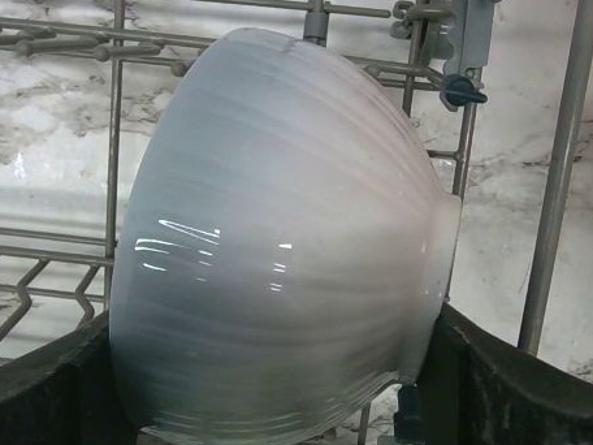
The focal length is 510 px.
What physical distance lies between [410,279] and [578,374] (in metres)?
0.225

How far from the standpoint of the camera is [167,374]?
0.103 meters

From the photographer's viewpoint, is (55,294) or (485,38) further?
(55,294)

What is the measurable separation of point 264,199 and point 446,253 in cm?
4.7

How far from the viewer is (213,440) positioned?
0.112m

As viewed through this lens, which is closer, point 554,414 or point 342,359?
point 554,414

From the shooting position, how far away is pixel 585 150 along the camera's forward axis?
264 mm

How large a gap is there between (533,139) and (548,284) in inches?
6.91

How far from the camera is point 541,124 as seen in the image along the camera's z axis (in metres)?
0.264

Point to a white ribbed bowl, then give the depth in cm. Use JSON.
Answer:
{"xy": [278, 272], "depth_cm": 9.8}

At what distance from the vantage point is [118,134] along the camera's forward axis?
0.911 feet

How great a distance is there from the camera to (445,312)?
0.390 ft

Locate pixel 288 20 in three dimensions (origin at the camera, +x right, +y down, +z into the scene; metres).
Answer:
(-0.004, -0.105, 0.266)

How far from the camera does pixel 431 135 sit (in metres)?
0.268

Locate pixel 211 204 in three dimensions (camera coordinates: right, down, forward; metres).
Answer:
(-0.016, -0.003, 0.098)

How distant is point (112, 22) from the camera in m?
0.272

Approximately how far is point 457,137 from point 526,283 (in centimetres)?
8.9

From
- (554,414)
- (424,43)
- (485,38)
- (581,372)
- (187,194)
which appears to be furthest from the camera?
(581,372)
